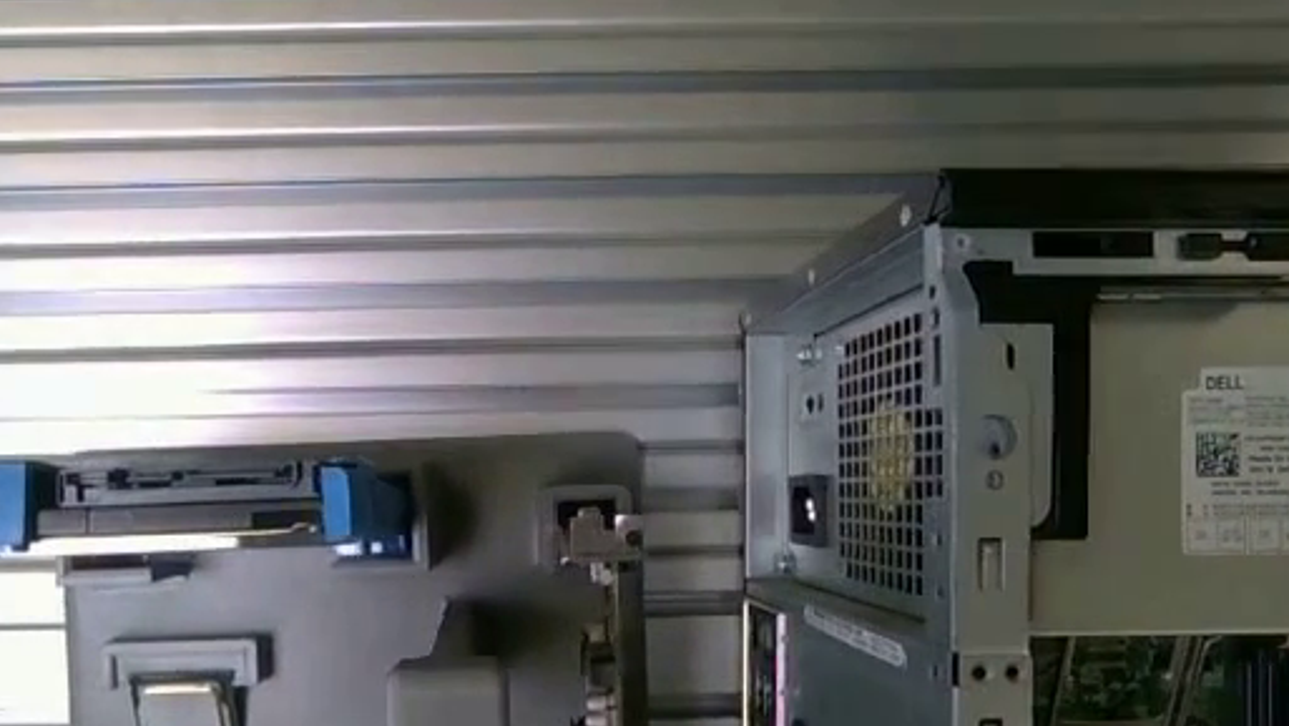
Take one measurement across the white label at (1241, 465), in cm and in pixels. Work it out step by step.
Physical size ≈ 4.2 cm
Endpoints: (1241, 368), (1241, 553)
Size in the image = 553 − 368 = 185 px
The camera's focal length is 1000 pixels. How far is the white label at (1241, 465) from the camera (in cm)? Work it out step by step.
Depth = focal length × physical size / size in the image = 1000 × 4.2 / 185 = 22.7 cm
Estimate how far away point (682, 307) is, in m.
0.376
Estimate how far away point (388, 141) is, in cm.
37.4
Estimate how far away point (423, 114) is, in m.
0.374
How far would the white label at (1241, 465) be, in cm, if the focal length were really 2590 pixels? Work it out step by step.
Depth = focal length × physical size / size in the image = 2590 × 4.2 / 185 = 58.8 cm
